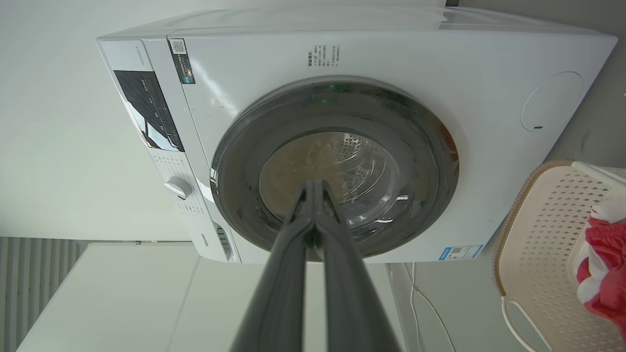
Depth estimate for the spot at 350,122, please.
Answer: 0.395 m
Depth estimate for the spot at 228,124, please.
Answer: 0.434 m
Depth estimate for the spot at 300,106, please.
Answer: 0.361 m
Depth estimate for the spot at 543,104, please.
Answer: 0.410 m
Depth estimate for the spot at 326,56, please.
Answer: 0.358 m
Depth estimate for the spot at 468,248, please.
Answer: 0.681 m
